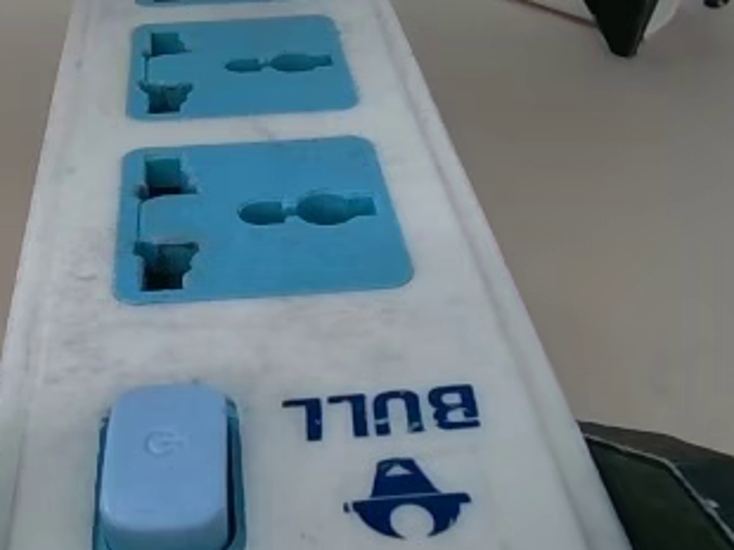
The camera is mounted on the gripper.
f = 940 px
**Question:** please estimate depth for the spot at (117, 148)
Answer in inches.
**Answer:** Around 4.7 in.

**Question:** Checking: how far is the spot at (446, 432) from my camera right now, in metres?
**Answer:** 0.081 m, roughly.

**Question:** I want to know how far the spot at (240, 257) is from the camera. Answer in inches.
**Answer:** Looks like 4.0 in.

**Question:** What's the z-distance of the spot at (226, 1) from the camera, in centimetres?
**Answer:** The camera is 15.7 cm from the spot at (226, 1).

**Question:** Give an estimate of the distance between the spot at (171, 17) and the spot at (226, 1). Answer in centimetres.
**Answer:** Estimated: 1.0 cm.

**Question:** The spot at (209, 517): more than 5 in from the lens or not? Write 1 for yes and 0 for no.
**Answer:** 0

